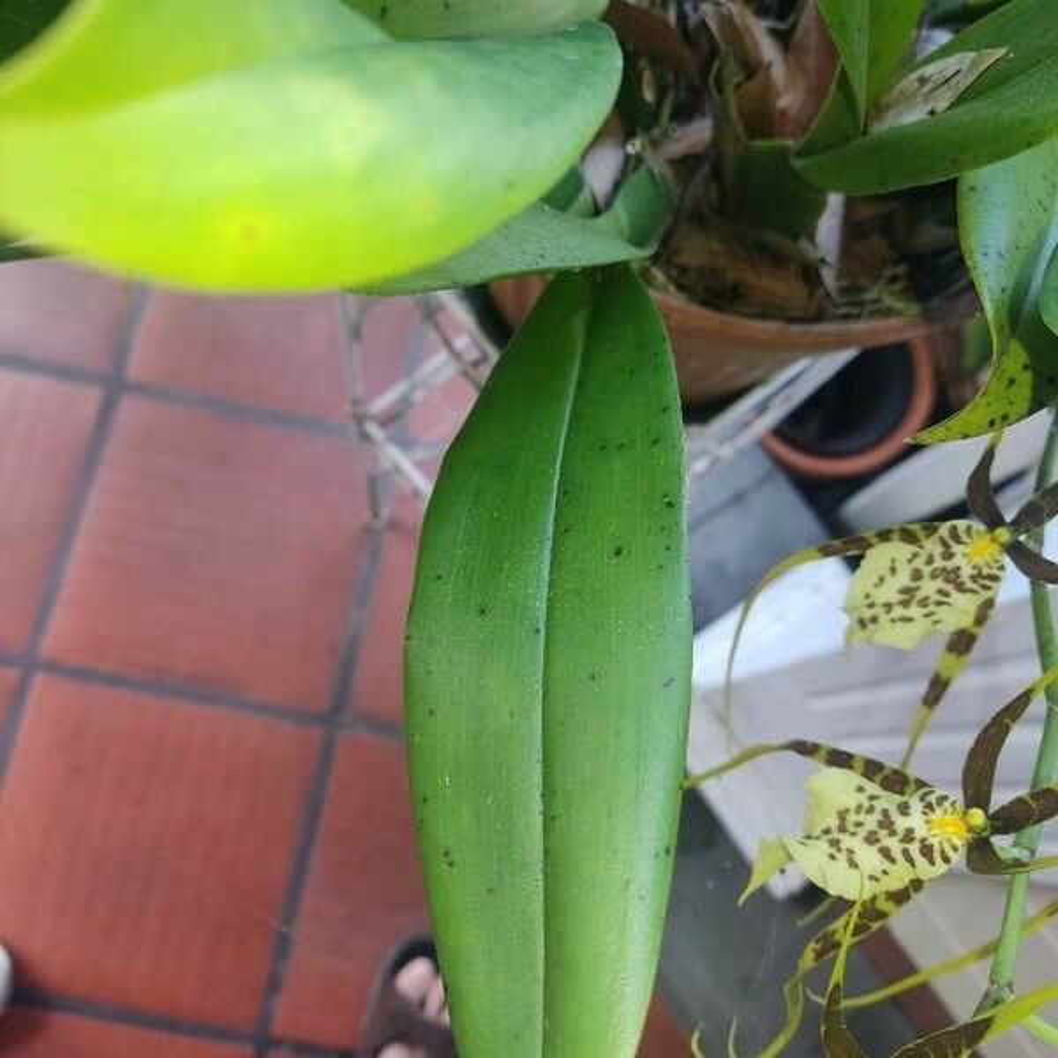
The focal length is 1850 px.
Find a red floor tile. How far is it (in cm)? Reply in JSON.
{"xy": [216, 556], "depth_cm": 122.8}
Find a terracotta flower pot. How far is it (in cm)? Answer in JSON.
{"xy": [729, 339], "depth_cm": 73.6}
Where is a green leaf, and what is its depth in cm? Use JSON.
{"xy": [552, 242], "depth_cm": 58.7}
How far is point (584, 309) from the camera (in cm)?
67.6
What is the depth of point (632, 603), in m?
0.600
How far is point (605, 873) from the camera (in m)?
0.581
